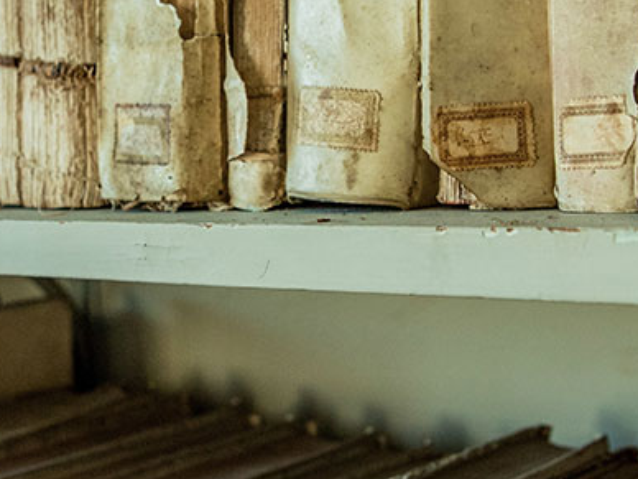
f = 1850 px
Q1. The paper label on book seen at 484,135 — how long is it? Tell me briefly.
A1. 1.5 inches, roughly.

Q2. So how far away from us is the paper label on book seen at 484,135 in this picture? Tell me briefly.
A2. About 28.5 inches from the camera.

